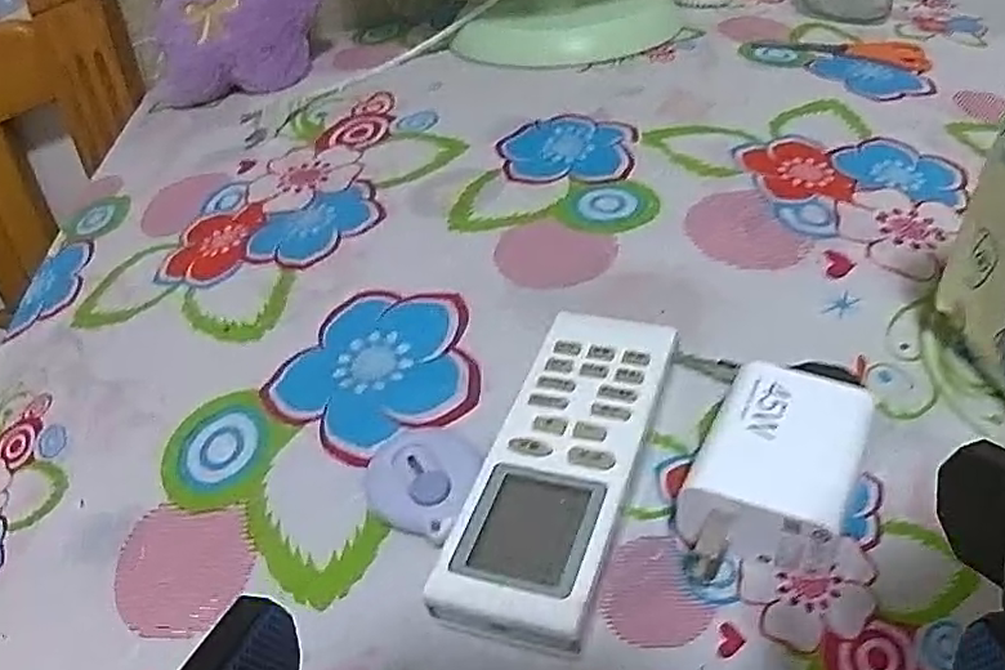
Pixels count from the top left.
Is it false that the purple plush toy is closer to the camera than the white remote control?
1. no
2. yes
2
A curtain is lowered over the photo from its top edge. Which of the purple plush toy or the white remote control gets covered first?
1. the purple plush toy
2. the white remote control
1
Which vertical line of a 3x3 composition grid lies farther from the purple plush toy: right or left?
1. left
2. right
2
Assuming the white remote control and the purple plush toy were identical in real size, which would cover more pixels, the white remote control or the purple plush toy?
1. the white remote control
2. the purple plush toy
1
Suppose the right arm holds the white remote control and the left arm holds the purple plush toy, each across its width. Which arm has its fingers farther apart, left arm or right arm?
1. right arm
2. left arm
2
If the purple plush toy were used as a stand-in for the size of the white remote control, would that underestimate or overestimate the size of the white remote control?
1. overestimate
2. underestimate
1
